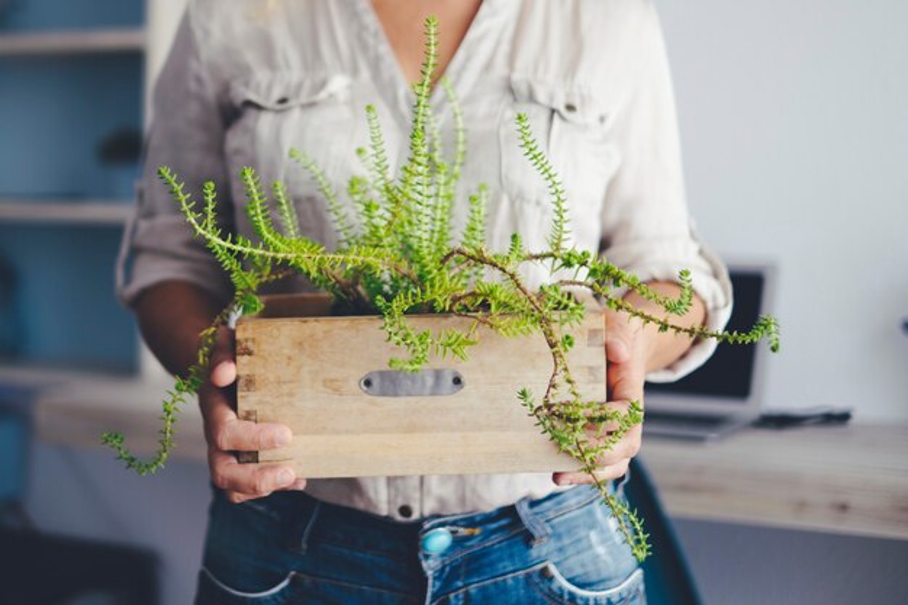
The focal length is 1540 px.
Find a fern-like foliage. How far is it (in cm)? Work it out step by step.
Position in the image: (434, 274)
Endpoints: (161, 176), (776, 344)
Size in the image = sqrt((776 - 161)^2 + (344 - 176)^2) = 638 px
Actual size ≈ 47.3 cm
Distance = focal length * actual size / size in the image = 1540 * 47.3 / 638 = 114.2 cm
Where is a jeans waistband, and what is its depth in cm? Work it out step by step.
Position in the image: (412, 533)
Endpoints: (273, 515), (598, 498)
Size in the image = sqrt((598 - 273)^2 + (515 - 498)^2) = 325 px
Actual size ≈ 27.3 cm
Distance = focal length * actual size / size in the image = 1540 * 27.3 / 325 = 129.4 cm
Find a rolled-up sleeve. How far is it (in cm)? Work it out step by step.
Position in the image: (193, 164)
Endpoints: (164, 280), (187, 19)
Size in the image = sqrt((187 - 164)^2 + (280 - 19)^2) = 262 px
Actual size ≈ 24.3 cm
Distance = focal length * actual size / size in the image = 1540 * 24.3 / 262 = 142.8 cm
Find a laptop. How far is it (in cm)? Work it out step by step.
Position in the image: (721, 373)
Endpoints: (682, 437), (775, 270)
Size in the image = sqrt((775 - 682)^2 + (437 - 270)^2) = 191 px
Actual size ≈ 28.0 cm
Distance = focal length * actual size / size in the image = 1540 * 28.0 / 191 = 225.8 cm
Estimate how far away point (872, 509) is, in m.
1.95
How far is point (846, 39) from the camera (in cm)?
229.1
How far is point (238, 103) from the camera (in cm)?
140.6
